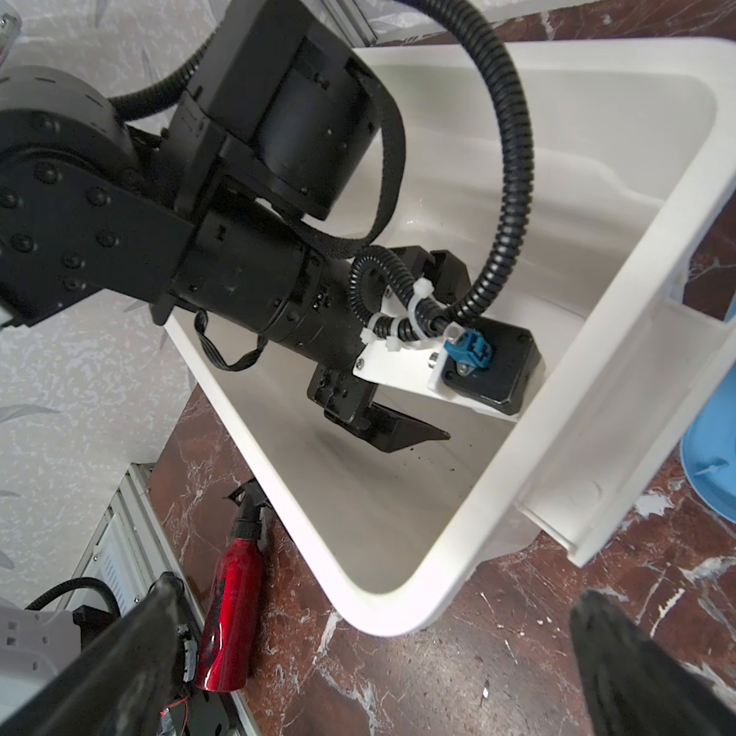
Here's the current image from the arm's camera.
In the camera image, if the gripper moves a little to the left, is it moving away from or toward the red spray bottle near (230, 630)? -> Toward.
If the red spray bottle near (230, 630) were pushed sideways toward the image's middle, would it go right or left? -> Right.
